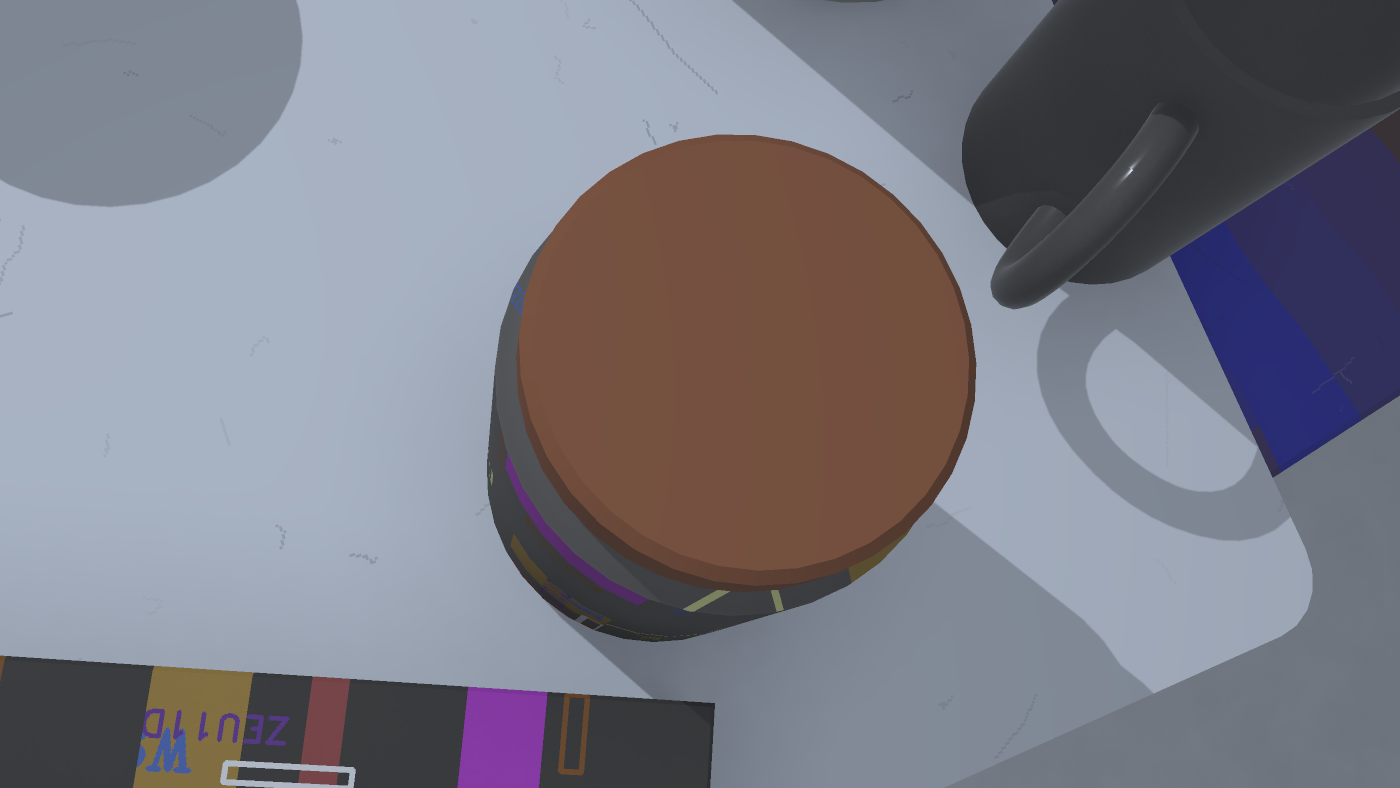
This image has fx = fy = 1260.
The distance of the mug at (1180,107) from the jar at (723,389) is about 12 centimeters.
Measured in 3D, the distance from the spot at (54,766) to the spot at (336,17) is 18 centimeters.
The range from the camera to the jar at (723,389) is 19 centimeters.
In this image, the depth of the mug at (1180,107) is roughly 25 centimeters.
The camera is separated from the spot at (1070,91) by 28 centimeters.
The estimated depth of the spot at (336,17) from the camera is 31 centimeters.
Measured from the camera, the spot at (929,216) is 33 centimeters away.
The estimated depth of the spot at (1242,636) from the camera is 31 centimeters.
